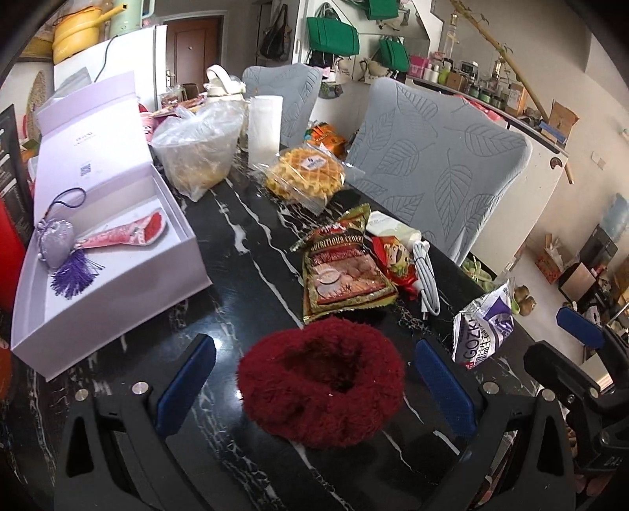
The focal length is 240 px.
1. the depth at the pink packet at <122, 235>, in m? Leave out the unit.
0.227
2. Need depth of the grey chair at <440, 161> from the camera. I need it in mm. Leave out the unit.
450
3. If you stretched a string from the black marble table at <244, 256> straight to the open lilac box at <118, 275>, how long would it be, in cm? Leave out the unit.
13.1
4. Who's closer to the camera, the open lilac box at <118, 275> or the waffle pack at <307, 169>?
open lilac box
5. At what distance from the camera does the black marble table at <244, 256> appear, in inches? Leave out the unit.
9.6
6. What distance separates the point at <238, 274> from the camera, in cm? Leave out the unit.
22.6
